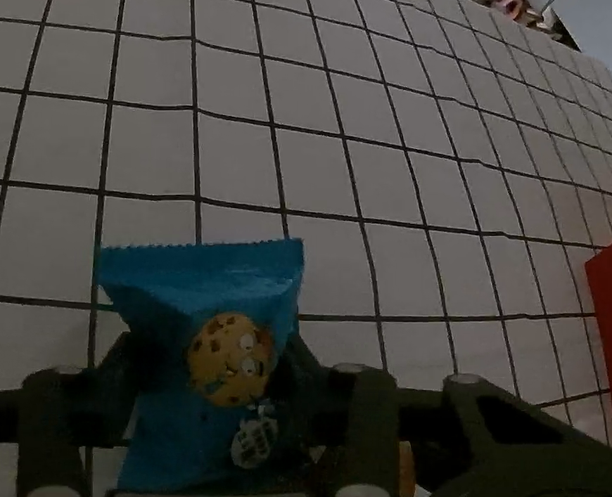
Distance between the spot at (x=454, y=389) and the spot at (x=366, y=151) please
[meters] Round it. 0.18 meters
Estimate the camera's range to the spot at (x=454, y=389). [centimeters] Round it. 10 centimeters
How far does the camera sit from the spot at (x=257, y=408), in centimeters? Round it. 14 centimeters
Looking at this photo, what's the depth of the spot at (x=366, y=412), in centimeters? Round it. 9 centimeters
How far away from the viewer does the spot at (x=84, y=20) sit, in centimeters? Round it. 22 centimeters
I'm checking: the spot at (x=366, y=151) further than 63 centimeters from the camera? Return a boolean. false
